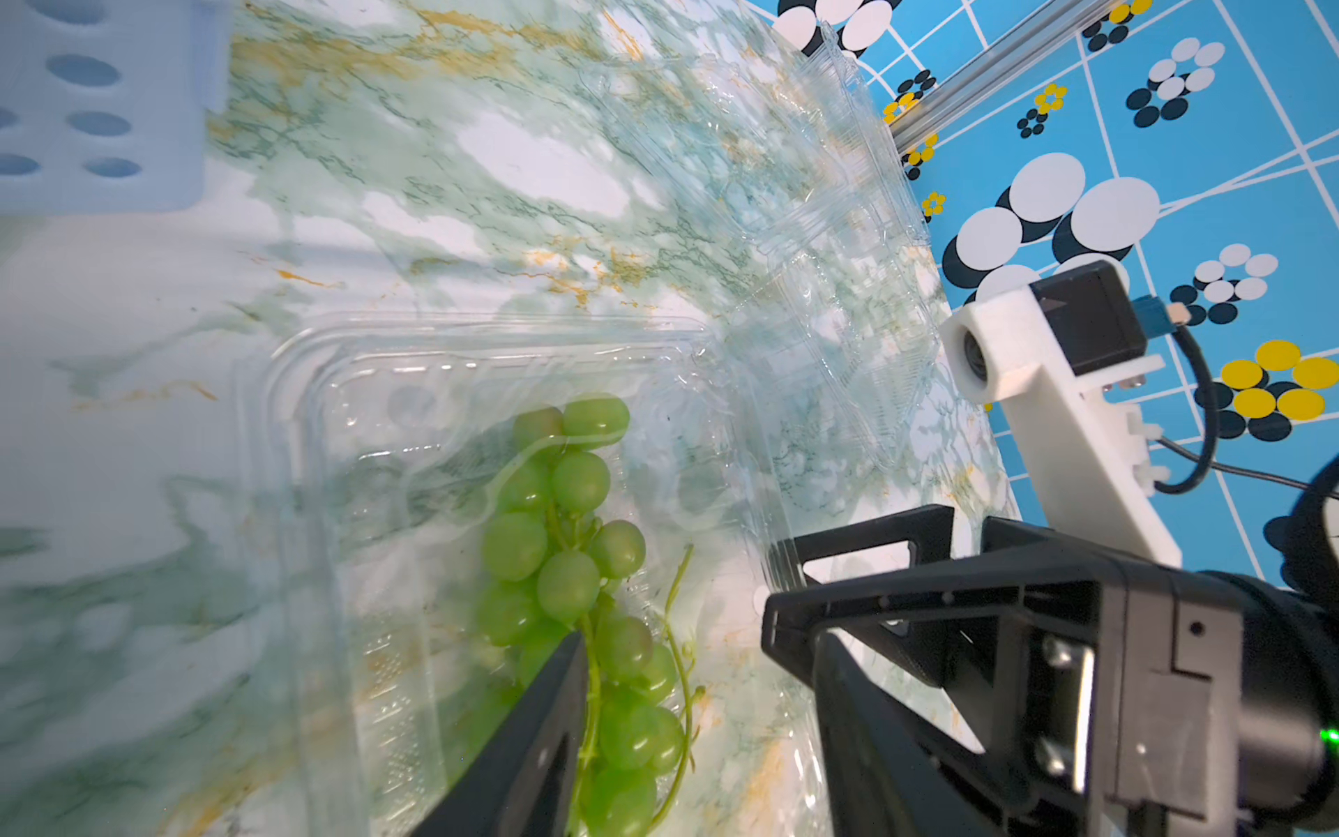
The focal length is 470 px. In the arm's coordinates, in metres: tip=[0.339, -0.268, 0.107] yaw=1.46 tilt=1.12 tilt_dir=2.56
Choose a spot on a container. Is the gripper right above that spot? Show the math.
Container: pixel (383, 405)
Where the gripper would land: (506, 653)
Gap right in the picture ≈ -0.054 m
Gap up in the picture ≈ 0.068 m
Picture right, in the arm's axes = (cos(yaw), sin(yaw)) = (cos(1.46), sin(1.46)) = (0.111, 0.994)
Picture up, in the arm's axes = (-sin(yaw), cos(yaw)) = (-0.994, 0.111)
Move = gap right × picture right + gap up × picture up = -0.054 × (0.111, 0.994) + 0.068 × (-0.994, 0.111) = (-0.074, -0.046) m
Goal = tip + move = (0.339, -0.268) + (-0.074, -0.046) = (0.265, -0.314) m
Distance to move = √((-0.074)² + (-0.046)²) = 0.087 m
Lined up (within 0.02 m)? 0.087 ≥ 0.02, so no
